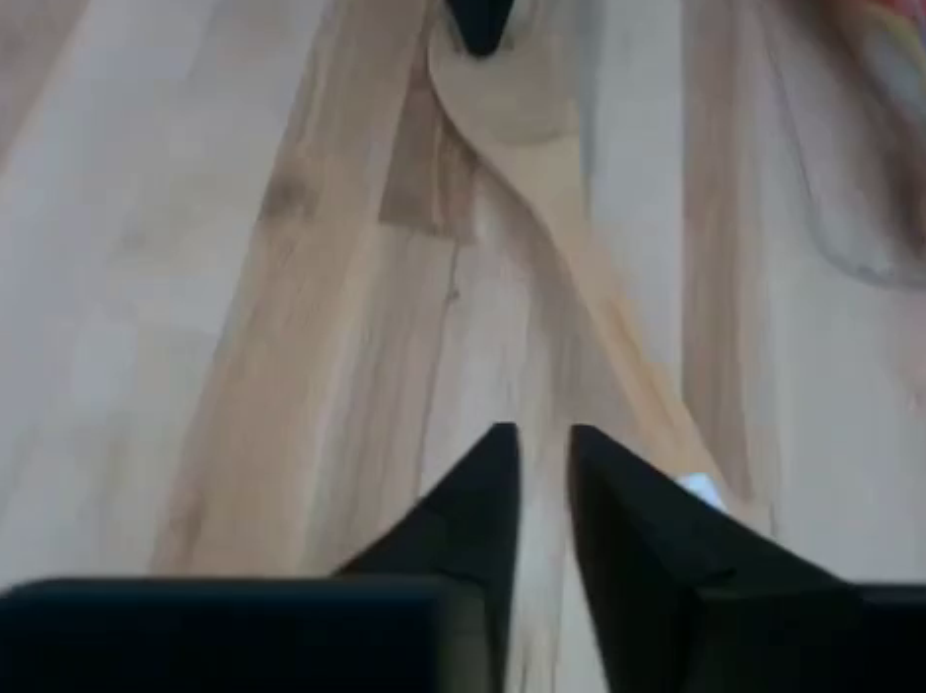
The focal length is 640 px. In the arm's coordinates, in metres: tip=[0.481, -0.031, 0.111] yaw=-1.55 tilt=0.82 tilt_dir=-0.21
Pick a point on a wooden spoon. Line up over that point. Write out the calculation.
Wooden spoon: at (505, 93)
Going straight down, the gripper lands at: (432, 542)
Error right in the picture ≈ 0.024 m
Error up in the picture ≈ 0.197 m
Picture right, in the arm's axes = (cos(yaw), sin(yaw)) = (cos(-1.55), sin(-1.55)) = (0.021, -1.000)
Picture up, in the arm's axes = (-sin(yaw), cos(yaw)) = (1.000, 0.021)
Move = error right × picture right + error up × picture up = 0.024 × (0.021, -1.000) + 0.197 × (1.000, 0.021) = (0.198, -0.020) m
Goal = tip + move = (0.481, -0.031) + (0.198, -0.020) = (0.679, -0.051) m
Distance to move = √(0.198² + (-0.020)²) = 0.199 m
Lined up before the move (within 0.02 m)? 0.199 ≥ 0.02, so no
